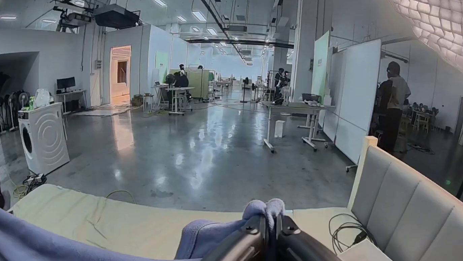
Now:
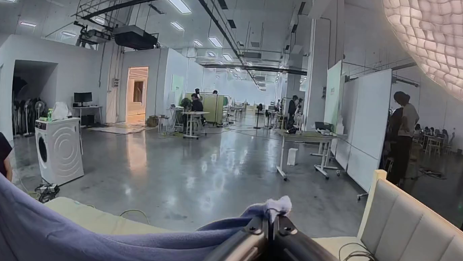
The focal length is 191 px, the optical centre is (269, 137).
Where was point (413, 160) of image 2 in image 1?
[402, 133]
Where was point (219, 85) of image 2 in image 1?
[204, 60]
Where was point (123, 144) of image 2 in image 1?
[109, 126]
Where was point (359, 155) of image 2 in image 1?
[347, 126]
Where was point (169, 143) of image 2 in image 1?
[155, 121]
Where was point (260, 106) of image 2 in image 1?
[247, 80]
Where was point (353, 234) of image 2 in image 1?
[343, 205]
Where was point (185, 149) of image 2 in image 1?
[171, 125]
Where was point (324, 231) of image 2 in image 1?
[313, 203]
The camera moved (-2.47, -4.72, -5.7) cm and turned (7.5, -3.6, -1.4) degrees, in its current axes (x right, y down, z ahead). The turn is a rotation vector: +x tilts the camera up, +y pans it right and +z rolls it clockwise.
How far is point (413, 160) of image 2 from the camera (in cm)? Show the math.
Same point in image 1: (402, 133)
Lens distortion: too large to triangulate
Depth ≈ 331.9 cm
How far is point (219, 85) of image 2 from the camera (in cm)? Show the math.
Same point in image 1: (204, 60)
Lens distortion: too large to triangulate
Depth ≈ 704.9 cm
